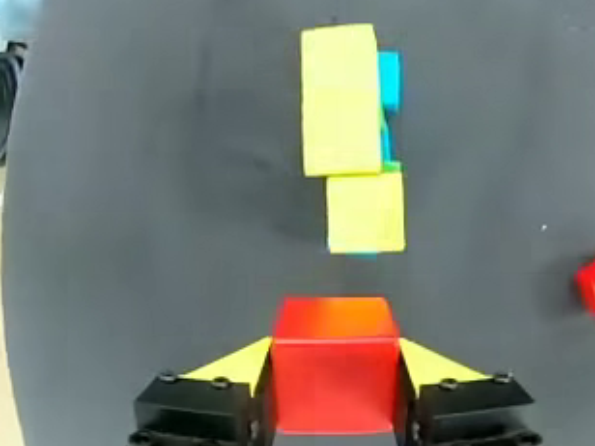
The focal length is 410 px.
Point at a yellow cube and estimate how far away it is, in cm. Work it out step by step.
Position in the image: (364, 201)
Endpoints: (364, 177), (367, 252)
Span in pixels = sqrt((367 - 364)^2 + (252 - 177)^2) = 75 px
True span: about 3.0 cm
Distance = focal length * true span / span in pixels = 410 * 3.0 / 75 = 16.4 cm
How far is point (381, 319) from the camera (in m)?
0.109
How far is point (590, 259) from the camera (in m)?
0.226
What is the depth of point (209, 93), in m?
0.264
